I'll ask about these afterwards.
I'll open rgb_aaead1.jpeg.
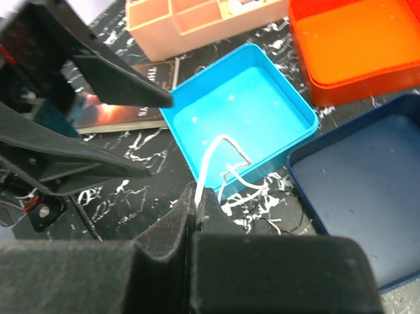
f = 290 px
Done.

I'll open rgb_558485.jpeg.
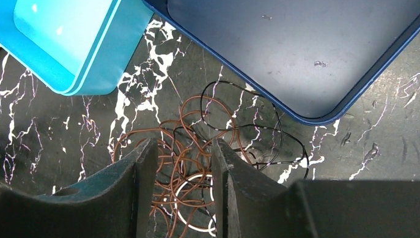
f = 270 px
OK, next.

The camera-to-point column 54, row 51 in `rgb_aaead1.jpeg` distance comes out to 22 cm.
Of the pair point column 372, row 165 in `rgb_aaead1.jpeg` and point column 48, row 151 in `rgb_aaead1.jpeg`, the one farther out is point column 372, row 165 in `rgb_aaead1.jpeg`.
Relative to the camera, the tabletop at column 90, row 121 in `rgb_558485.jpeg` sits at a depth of 30 cm.
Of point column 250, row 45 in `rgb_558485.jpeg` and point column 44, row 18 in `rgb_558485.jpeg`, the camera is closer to point column 250, row 45 in `rgb_558485.jpeg`.
